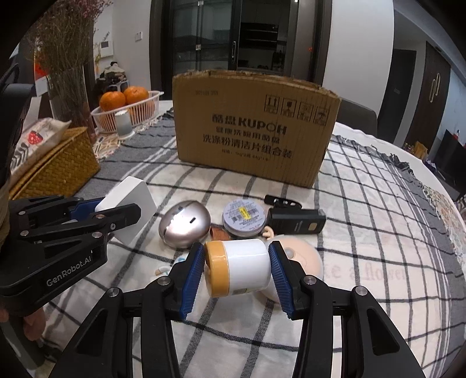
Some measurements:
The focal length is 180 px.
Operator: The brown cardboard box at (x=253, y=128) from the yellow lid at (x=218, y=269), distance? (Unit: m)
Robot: Close to 0.187 m.
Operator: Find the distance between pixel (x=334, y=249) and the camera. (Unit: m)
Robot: Pixel (x=334, y=249) sits about 0.191 m away.
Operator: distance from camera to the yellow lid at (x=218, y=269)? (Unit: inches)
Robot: The camera is 3.9 in from the yellow lid at (x=218, y=269).
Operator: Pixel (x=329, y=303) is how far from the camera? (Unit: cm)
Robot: 5.8 cm or so.
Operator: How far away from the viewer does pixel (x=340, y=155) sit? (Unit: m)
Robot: 0.374 m or so.
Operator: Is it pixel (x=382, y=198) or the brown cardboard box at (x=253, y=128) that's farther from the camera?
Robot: Probably pixel (x=382, y=198).
